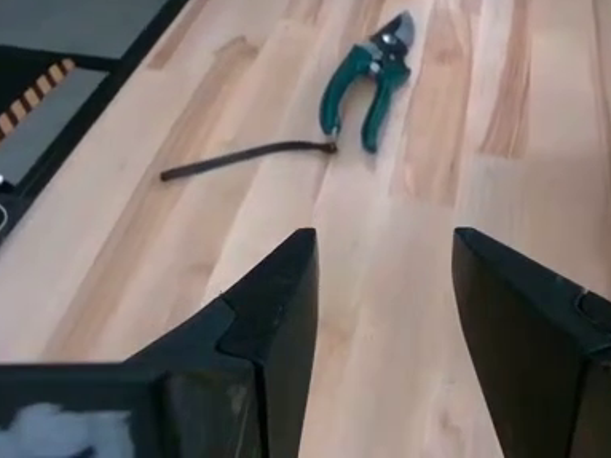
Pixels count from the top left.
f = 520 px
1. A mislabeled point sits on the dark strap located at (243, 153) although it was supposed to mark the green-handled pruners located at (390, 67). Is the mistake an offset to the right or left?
left
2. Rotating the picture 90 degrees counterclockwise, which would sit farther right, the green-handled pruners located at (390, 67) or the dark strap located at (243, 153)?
the dark strap
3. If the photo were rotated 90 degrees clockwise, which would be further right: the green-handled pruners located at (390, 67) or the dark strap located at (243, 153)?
the green-handled pruners
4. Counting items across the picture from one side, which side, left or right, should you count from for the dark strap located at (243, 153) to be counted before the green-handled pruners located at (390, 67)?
left
